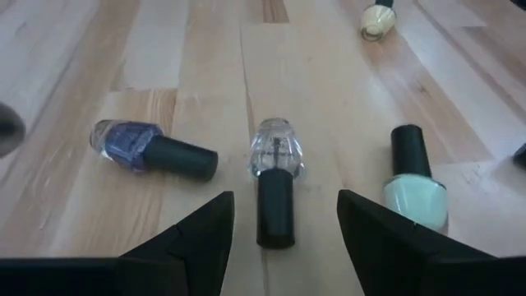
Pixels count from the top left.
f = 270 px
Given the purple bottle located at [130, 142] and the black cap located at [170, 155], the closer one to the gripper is the black cap.
